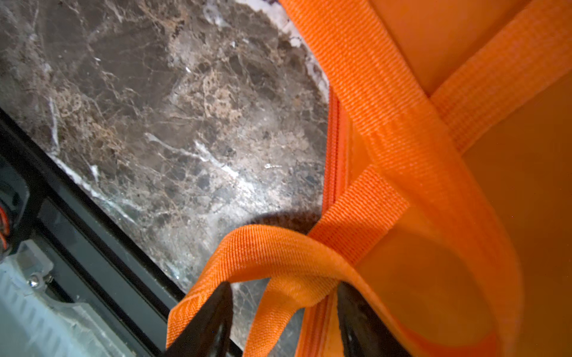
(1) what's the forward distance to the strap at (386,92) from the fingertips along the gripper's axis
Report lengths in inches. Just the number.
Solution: 1.2
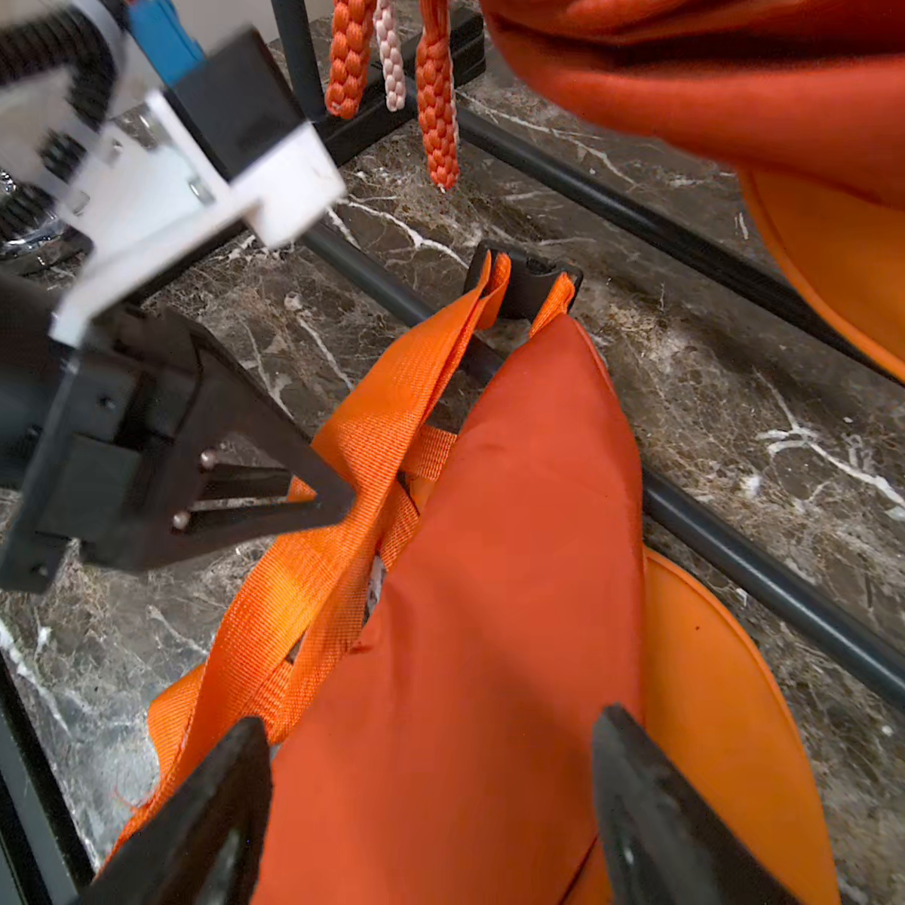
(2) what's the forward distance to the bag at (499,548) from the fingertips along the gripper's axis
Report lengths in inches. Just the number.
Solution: 4.4
